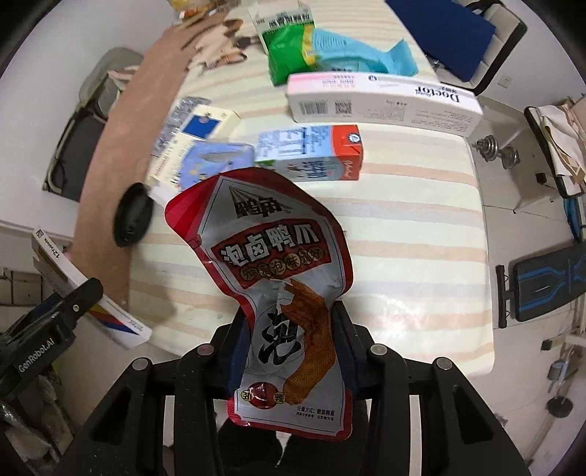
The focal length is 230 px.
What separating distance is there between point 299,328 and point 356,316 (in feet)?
0.323

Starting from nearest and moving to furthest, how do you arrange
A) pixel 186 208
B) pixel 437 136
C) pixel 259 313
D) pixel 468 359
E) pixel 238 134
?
pixel 186 208, pixel 259 313, pixel 468 359, pixel 437 136, pixel 238 134

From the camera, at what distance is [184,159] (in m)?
0.255

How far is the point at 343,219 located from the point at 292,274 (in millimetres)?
113

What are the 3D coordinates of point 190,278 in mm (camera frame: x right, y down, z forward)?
(-113, 31, 233)

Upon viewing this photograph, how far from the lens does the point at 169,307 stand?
0.236 meters

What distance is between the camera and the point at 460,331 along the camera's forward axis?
6.47 inches

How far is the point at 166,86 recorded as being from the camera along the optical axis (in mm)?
295

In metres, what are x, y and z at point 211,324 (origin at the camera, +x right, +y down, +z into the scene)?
(-0.086, 0.078, 0.221)

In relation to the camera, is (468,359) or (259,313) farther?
(468,359)

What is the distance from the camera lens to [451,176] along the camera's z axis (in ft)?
0.605

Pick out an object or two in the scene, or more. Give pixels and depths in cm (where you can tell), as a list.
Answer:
- green carton (289,48)
- long white box (381,100)
- milk carton (311,152)
- black lid (134,214): 26.2 cm
- striped tablecloth (403,219): 19.2 cm

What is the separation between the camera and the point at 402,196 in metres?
0.194

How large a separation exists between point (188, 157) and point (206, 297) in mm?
179

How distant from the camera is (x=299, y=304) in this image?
11.3cm

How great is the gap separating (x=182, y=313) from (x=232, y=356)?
18.7 cm

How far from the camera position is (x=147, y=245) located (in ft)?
0.831

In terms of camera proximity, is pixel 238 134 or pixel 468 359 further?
pixel 238 134
